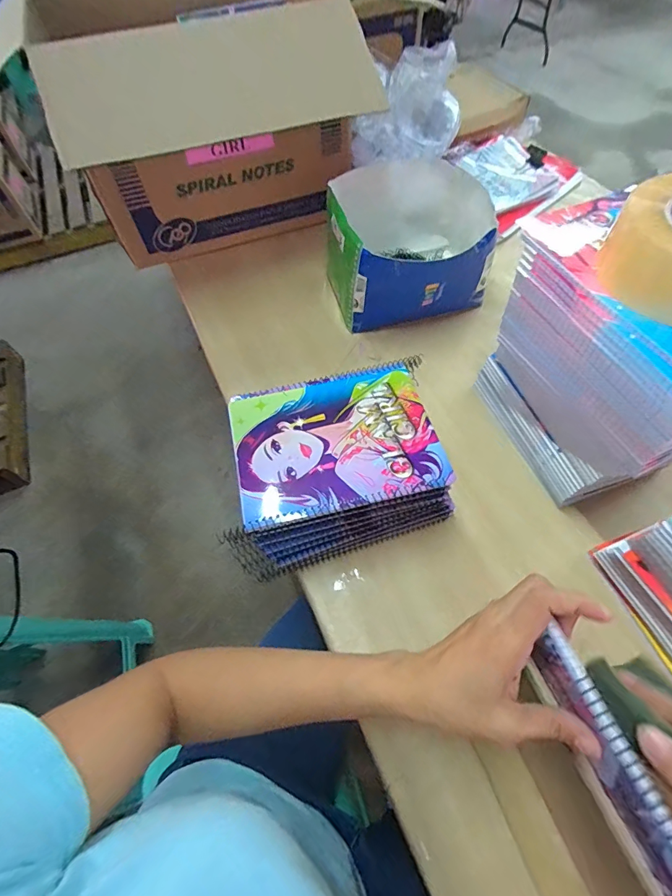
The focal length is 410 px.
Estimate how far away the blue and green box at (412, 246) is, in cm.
60.9
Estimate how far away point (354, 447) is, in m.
0.408
